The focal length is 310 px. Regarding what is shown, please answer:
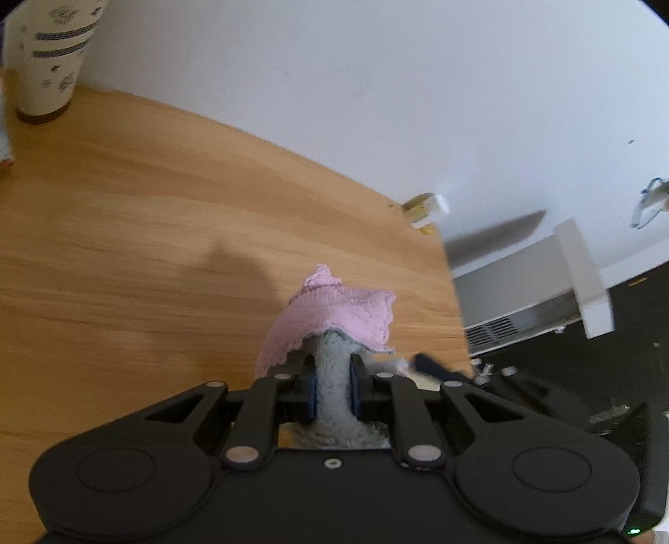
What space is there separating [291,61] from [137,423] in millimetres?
327

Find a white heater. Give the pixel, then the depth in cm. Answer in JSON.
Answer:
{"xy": [523, 293], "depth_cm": 57.6}

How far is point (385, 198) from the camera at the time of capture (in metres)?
0.512

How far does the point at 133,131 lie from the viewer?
23.4 cm

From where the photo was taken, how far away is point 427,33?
0.776ft

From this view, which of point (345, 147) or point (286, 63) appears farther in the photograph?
point (345, 147)

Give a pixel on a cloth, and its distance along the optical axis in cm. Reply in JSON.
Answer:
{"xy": [330, 318], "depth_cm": 12.9}

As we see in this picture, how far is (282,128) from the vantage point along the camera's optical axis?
347 millimetres

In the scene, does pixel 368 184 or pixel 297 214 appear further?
pixel 368 184

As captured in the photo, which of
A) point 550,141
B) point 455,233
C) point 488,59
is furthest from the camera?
point 455,233

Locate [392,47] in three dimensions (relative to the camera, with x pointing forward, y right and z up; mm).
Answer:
(254, 58, 244)

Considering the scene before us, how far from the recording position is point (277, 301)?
11.56 inches

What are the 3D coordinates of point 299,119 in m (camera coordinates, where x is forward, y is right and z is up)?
(0.340, -0.044, 0.197)

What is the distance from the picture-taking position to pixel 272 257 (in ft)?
1.008

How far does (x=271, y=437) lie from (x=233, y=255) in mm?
235

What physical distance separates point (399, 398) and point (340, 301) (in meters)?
0.065

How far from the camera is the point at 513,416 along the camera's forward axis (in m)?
0.069

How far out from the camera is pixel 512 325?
2.037 feet

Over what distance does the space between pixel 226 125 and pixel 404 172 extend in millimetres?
275
